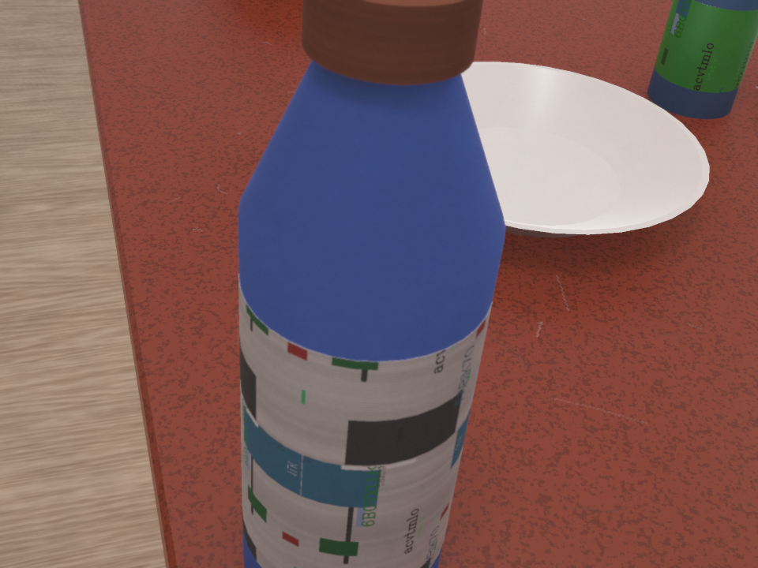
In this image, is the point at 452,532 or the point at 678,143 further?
the point at 678,143

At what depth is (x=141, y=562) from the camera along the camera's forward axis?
1.028 m

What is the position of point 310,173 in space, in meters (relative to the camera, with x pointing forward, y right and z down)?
(0.157, -0.012, -0.019)

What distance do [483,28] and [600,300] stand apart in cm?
25.5

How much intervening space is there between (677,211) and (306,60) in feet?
0.730

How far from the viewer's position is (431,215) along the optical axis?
0.517 ft

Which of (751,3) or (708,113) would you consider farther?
(708,113)

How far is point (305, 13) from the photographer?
0.150m

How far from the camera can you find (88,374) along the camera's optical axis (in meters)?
1.254

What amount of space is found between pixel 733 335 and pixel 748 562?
0.332 feet

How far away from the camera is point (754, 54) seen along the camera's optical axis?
0.544 metres

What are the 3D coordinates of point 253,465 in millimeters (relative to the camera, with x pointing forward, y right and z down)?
(204, -28, 40)

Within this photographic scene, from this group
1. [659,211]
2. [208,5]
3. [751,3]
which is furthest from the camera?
[208,5]

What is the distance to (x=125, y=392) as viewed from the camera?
48.53 inches

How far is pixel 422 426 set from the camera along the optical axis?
0.184 metres

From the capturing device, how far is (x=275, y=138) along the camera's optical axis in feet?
0.547

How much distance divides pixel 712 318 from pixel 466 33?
8.94 inches

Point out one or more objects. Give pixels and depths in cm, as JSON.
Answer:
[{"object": "plate", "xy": [580, 152], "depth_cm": 42.3}]
